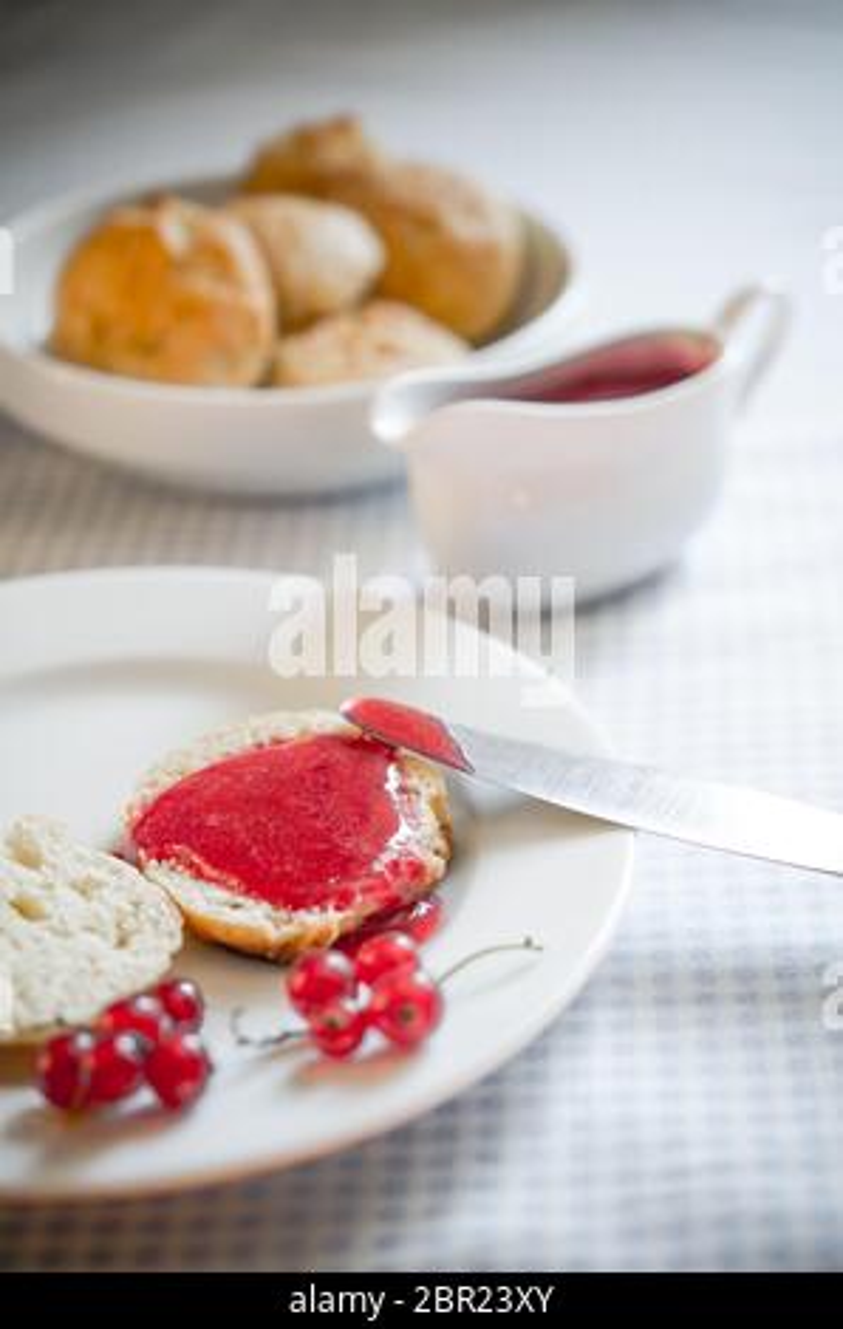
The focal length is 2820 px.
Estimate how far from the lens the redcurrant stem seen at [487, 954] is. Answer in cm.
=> ~62.0 cm.
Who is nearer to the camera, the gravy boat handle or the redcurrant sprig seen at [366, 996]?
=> The redcurrant sprig.
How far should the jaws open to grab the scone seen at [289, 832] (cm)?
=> ~7.3 cm.
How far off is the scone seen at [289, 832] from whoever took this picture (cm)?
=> ~65.0 cm.
